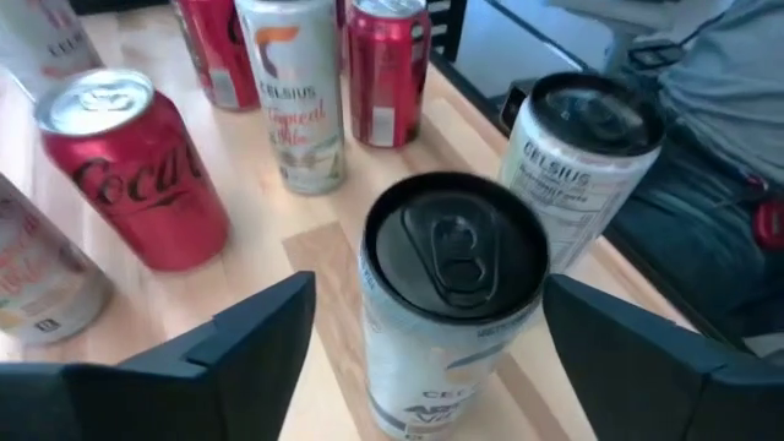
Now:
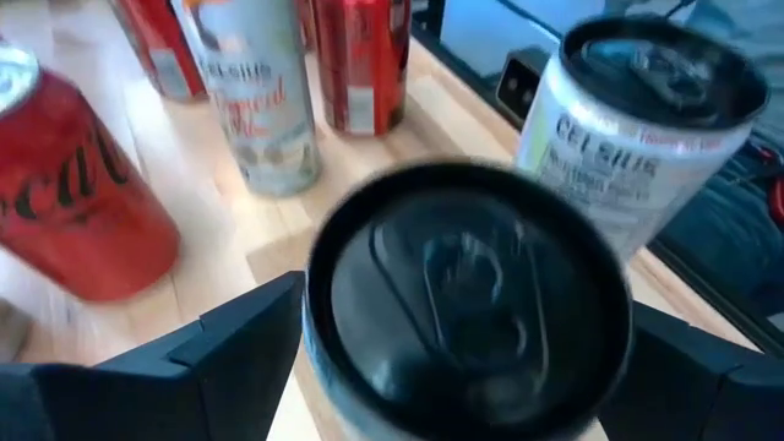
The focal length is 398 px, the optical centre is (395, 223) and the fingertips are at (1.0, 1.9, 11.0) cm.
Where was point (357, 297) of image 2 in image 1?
[390, 249]
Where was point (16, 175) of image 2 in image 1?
[132, 168]
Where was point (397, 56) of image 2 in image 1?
[416, 84]
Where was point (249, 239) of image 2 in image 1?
[284, 228]
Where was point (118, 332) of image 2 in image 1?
[178, 297]
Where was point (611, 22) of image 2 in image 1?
[568, 76]
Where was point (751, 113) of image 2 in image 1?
[654, 144]
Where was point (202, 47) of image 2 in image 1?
[264, 73]
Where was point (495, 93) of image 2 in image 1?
[499, 115]
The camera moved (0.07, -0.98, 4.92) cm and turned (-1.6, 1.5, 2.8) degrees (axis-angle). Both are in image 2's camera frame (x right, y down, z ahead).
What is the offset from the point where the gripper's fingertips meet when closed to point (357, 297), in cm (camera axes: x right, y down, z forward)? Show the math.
Match in image 1: (390, 249)
Lens distortion: small
Corrected for the turn = (390, 249) rotated by (1.6, -1.5, -2.8) degrees = (381, 238)
Shift in y = 238 - 297 = -59 px
Pixels from centre = 238 - 223 = 15 px
Depth = (focal length * move down - pixels from centre * move ahead) / shift = (398 * (-0.98) - 15 * 4.92) / (-59) = (-390.04 - 73.8) / (-59) = -463.84 / (-59) = 7.9 cm
Right of the camera = (x - centre x) * depth / focal length = (357 - 395) * 7.9 / 398 = -0.8 cm
Down from the camera = (y - centre y) * depth / focal length = (297 - 223) * 7.9 / 398 = 1.5 cm
Offset = (right, down, depth) - fingertips = (-0.8, 1.5, 7.9) - (1.0, 1.9, 11.0) = (-1.8, -0.4, -3.1) cm
Would the fingertips close on that exact spot? maybe
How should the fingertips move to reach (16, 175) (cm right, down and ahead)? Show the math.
Match in image 1: (132, 168)
Lens distortion: small
Corrected for the turn = (132, 168) rotated by (1.6, -1.5, -2.8) degrees = (113, 169)
Shift in x = 113 - 16 = 97 px
Pixels from centre = 113 - 395 = -282 px
Depth = (focal length * move right - pixels from centre * move ahead) / shift = (398 * 0.07 - (-282) * 4.92) / 97 = (27.86 - (-1387.44)) / 97 = 1415.3 / 97 = 14.6 cm
Right of the camera: about -14.1 cm
Down from the camera: about -1.8 cm
Offset = (right, down, depth) - fingertips = (-14.1, -1.8, 14.6) - (1.0, 1.9, 11.0) = (-15.1, -3.7, 3.6) cm
Would the fingertips close on that exact spot? no
